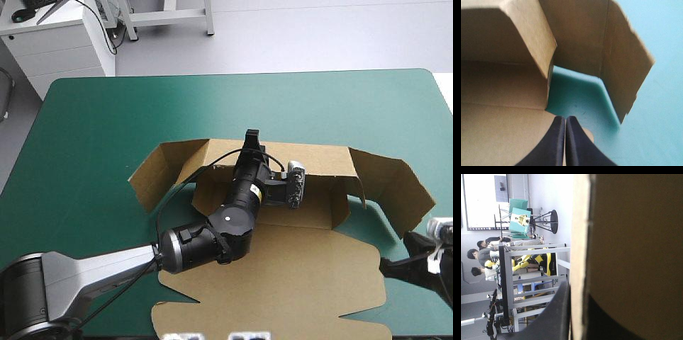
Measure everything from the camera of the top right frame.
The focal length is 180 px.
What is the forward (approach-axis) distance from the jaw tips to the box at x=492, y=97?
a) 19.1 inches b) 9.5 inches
b
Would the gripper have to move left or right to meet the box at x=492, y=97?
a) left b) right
a
